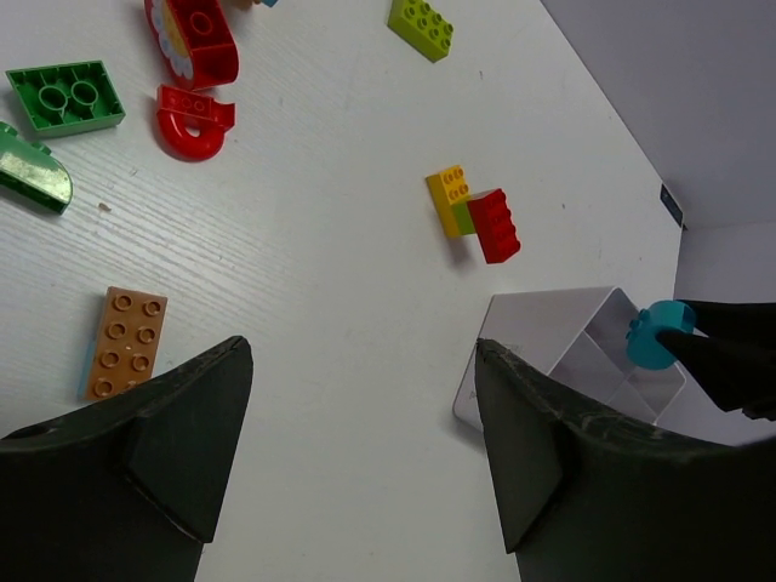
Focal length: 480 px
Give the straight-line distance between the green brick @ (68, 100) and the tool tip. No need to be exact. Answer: 9 inches
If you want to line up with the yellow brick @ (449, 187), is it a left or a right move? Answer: Right
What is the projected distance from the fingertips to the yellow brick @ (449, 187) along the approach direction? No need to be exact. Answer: 11 inches
